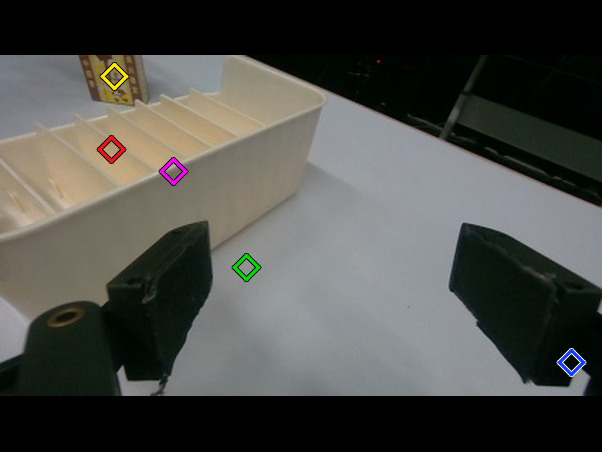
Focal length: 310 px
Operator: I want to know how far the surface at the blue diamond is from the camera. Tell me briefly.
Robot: Looks like 6.4 cm.
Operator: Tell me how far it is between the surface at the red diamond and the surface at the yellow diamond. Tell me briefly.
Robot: Around 20.2 cm, point to point.
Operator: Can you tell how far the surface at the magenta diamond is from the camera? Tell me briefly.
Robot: Somewhere near 14.6 cm.
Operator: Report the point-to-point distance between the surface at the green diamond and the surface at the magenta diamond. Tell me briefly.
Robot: Close to 10.0 cm.
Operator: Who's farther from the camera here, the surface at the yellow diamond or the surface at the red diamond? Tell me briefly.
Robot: Looks like the surface at the yellow diamond.
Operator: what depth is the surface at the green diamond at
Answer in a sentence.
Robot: It's about 22.5 cm away.
